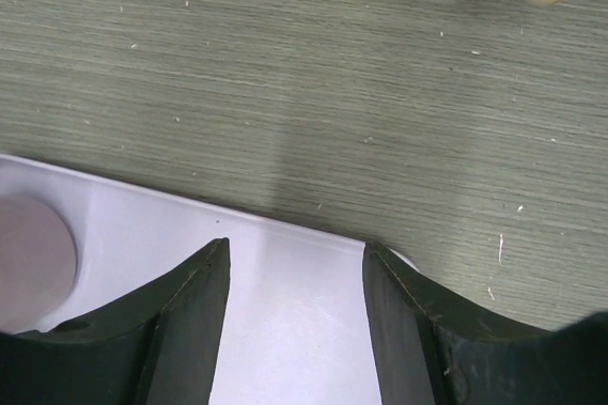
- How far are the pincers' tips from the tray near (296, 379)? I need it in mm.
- The fingertips are 140 mm from the tray.
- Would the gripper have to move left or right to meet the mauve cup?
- Left, I think.
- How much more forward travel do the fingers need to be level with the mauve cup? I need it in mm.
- Around 41 mm to go.
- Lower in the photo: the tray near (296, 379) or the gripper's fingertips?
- The tray near (296, 379) is lower in the photo.
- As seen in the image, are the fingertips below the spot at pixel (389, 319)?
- No.
